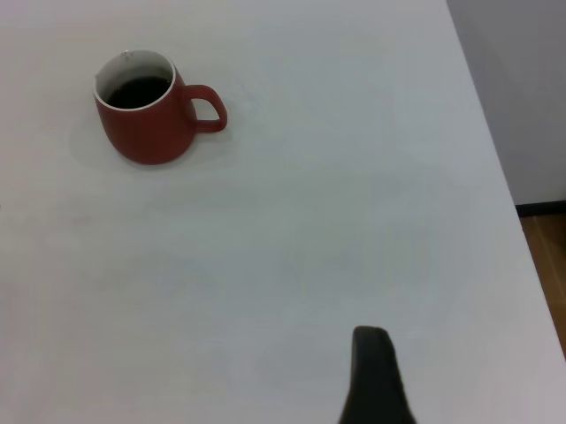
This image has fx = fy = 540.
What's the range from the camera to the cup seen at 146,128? 52.7 centimeters.
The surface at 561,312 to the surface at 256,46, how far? 116.1 centimeters or so.
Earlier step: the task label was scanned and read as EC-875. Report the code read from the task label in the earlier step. The task label read EC-875.
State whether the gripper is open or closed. It can't be determined, because only one dark finger-like shape is visible at the bottom edge.
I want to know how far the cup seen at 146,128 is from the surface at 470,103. Around 35.5 centimeters, point to point.
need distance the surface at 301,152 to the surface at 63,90 Looks like 28.7 centimeters.
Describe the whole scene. A dark red mug with a pale inside and dark contents stands near the upper left of a mostly empty, pale tabletop. A black, finger-like shape pokes in from the bottom edge. A grey surface and a bit of brown, wood-like surface are visible past the table's right edge.
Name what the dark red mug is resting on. A pale tabletop
